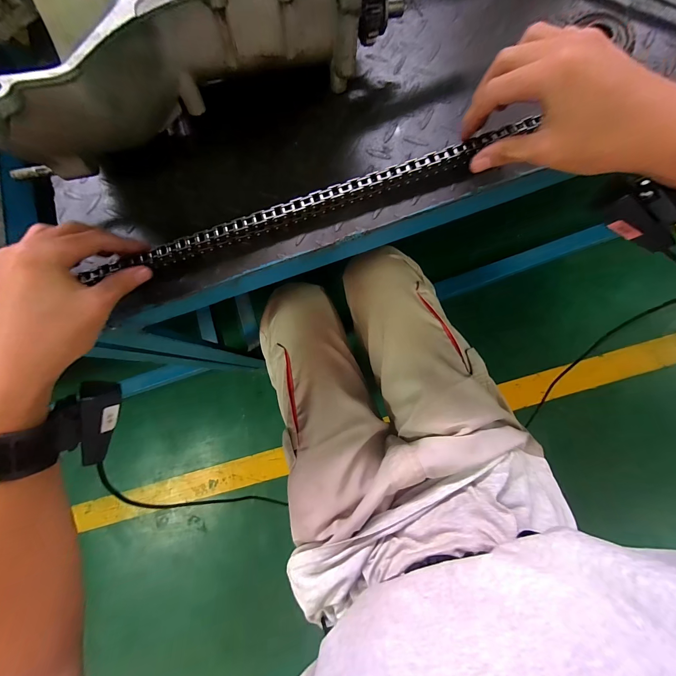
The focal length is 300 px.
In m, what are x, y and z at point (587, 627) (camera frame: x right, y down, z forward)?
(0.190, 0.220, 0.229)

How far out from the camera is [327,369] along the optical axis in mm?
462

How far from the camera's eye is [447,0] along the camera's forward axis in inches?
12.97

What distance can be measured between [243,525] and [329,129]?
1012 millimetres

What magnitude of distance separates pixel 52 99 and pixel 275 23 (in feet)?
0.580

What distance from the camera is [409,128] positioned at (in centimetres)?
30.7

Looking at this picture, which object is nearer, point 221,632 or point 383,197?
point 383,197

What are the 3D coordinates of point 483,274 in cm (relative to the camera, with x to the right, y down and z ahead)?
(33.6, -14.7, 69.0)

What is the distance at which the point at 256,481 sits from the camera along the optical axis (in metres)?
0.930

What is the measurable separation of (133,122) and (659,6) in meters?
0.525

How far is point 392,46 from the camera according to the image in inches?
12.81

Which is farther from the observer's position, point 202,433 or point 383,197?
point 202,433

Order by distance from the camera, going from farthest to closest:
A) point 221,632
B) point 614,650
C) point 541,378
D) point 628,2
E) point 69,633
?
point 221,632, point 541,378, point 628,2, point 69,633, point 614,650

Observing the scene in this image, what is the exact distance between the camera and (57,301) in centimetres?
22.9

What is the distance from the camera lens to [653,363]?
89.5 centimetres

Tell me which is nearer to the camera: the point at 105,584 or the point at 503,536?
the point at 503,536

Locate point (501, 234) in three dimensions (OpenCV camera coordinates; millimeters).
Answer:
(353, -221, 642)

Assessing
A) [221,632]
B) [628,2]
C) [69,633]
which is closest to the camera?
[69,633]

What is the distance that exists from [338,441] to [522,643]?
0.269 meters

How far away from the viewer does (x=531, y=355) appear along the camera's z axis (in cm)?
93.4

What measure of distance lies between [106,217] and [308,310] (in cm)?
25.6

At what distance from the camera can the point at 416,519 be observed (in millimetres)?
405

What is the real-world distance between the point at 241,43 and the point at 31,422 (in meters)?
0.343
